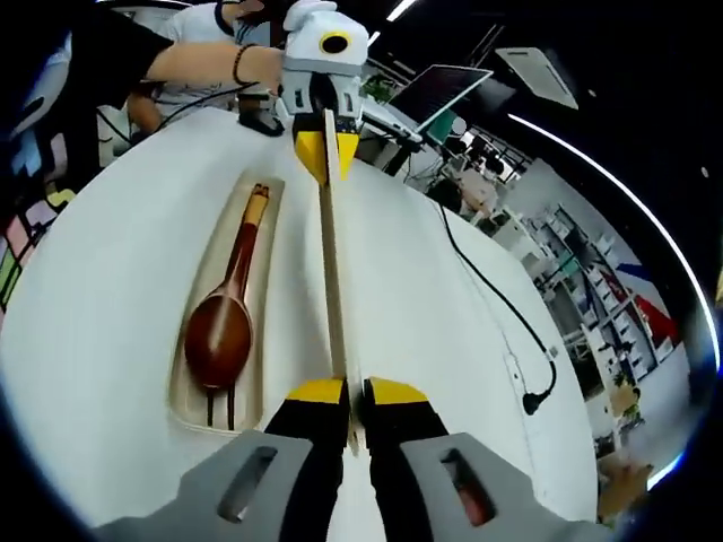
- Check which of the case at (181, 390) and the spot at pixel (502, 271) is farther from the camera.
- The spot at pixel (502, 271)
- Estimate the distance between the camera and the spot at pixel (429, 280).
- 31.5cm
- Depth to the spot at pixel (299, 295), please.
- 18.8cm
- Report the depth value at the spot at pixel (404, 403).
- 8.0cm
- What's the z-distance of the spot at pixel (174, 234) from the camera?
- 15.2cm
